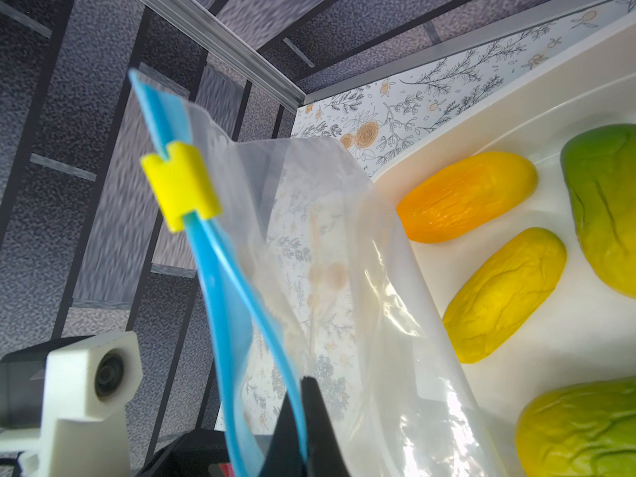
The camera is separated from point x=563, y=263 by 218 mm.
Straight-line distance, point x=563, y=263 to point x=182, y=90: 543 mm.
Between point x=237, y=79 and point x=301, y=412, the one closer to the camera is point x=301, y=412.
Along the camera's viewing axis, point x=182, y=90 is 446 mm out.
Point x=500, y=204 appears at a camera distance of 241 mm.
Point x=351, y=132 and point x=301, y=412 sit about 417 mm from each other.
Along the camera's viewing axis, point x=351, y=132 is 435 mm out.
